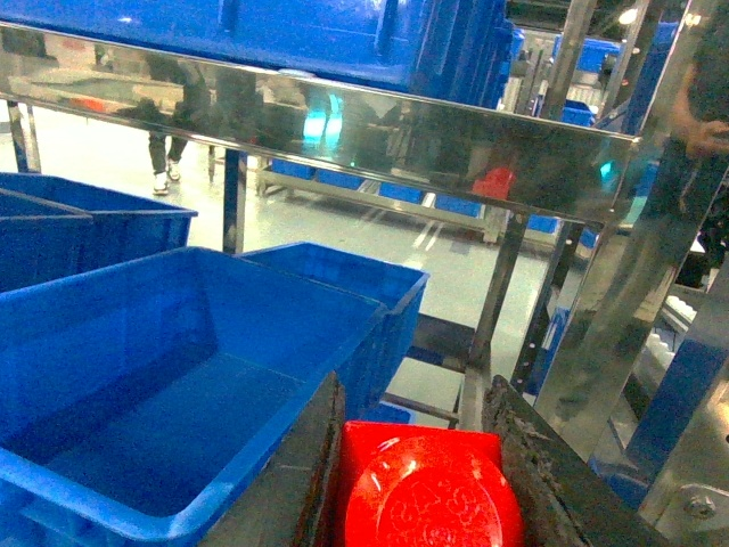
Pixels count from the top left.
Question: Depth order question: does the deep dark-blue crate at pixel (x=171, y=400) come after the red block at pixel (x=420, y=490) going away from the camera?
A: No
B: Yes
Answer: B: Yes

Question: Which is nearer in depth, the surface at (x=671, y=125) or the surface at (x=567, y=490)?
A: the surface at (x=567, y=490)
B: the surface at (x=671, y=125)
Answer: A: the surface at (x=567, y=490)

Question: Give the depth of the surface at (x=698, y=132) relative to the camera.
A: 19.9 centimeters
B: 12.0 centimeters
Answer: A: 19.9 centimeters

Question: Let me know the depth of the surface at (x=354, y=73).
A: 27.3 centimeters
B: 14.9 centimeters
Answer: A: 27.3 centimeters

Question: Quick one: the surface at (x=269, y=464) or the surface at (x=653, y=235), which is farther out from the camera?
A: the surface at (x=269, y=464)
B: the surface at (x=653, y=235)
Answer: B: the surface at (x=653, y=235)

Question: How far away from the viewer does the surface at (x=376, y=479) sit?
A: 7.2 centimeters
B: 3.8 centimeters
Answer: A: 7.2 centimeters

